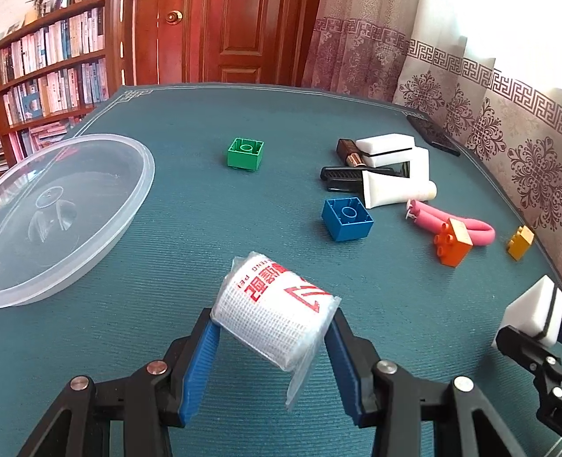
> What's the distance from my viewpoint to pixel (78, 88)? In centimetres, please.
86.4cm
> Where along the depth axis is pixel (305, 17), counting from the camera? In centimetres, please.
94.4cm
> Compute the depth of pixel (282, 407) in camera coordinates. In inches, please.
4.9in
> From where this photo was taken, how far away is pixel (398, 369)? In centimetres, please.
7.1cm
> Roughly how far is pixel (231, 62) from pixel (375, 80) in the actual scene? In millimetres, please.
711mm
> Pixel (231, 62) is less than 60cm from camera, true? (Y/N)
N
